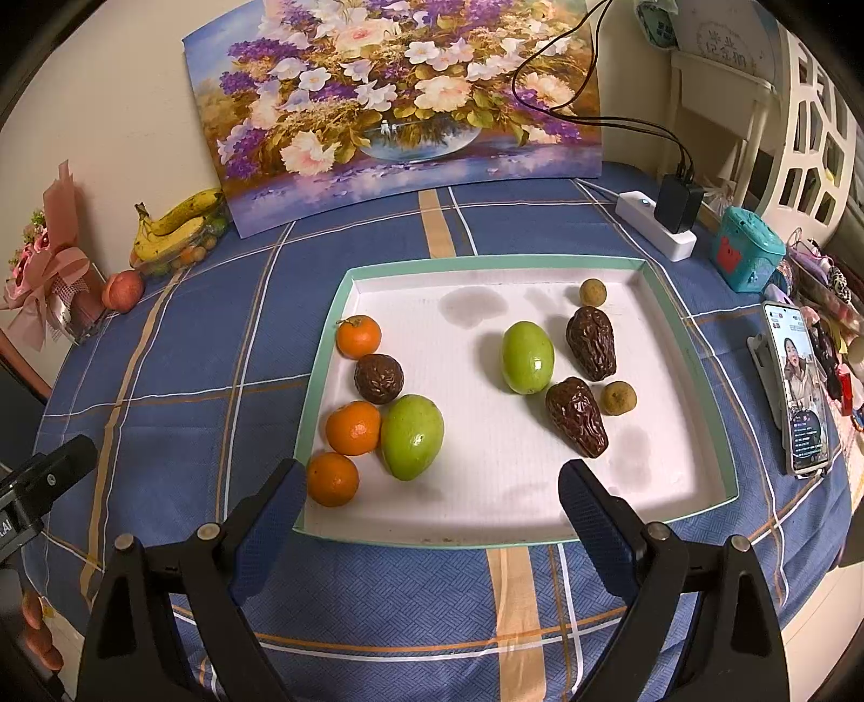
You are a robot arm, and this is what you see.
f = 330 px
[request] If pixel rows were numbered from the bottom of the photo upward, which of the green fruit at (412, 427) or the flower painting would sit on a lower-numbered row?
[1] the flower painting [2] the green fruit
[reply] 2
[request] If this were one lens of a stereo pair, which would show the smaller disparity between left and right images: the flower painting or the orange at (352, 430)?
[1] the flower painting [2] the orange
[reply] 1
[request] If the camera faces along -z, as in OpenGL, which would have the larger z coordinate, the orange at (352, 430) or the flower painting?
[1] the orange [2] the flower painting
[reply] 1
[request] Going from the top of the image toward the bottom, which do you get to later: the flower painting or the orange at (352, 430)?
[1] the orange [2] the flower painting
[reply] 1
